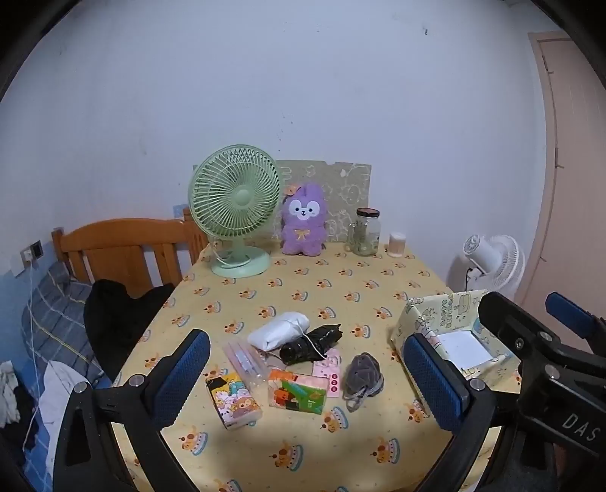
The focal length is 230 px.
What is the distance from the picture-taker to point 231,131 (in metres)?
0.625

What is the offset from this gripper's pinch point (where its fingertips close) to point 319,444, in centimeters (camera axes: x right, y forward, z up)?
(1.6, 8.6, -17.9)

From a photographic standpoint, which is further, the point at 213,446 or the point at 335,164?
the point at 335,164

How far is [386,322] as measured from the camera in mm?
429

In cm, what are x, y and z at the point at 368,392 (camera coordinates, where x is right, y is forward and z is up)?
(8.2, 26.5, -16.7)

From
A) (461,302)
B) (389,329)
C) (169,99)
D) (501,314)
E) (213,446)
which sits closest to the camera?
(501,314)

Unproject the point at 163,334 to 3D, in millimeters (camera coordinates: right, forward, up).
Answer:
(-269, 370, -132)

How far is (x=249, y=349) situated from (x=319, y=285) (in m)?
0.259

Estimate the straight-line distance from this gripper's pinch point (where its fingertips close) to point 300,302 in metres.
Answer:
0.361

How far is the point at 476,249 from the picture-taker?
0.669 m

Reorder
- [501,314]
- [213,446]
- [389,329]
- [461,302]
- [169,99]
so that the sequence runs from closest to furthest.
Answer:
[501,314] → [213,446] → [461,302] → [389,329] → [169,99]

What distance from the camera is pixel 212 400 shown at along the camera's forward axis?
0.263 m

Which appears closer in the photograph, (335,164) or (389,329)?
(389,329)

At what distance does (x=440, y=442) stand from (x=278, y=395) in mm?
224

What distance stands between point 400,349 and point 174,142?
85.5 centimetres

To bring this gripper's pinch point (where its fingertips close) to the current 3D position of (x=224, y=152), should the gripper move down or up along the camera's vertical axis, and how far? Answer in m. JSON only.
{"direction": "up", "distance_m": 0.260}

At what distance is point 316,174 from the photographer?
713 mm

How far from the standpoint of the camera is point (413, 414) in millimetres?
244

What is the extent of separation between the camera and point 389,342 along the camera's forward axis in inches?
14.94

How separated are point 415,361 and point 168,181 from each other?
85.0 centimetres

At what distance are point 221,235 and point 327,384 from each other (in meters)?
0.391

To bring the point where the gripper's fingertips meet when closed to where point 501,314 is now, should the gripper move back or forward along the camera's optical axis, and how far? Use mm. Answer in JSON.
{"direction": "back", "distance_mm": 49}

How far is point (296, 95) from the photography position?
588mm

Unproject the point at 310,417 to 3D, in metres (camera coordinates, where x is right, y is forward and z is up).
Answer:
(0.006, 0.253, -0.196)

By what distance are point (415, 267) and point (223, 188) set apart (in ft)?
1.844

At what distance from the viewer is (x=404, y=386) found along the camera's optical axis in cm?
29.1

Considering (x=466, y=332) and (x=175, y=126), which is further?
(x=175, y=126)
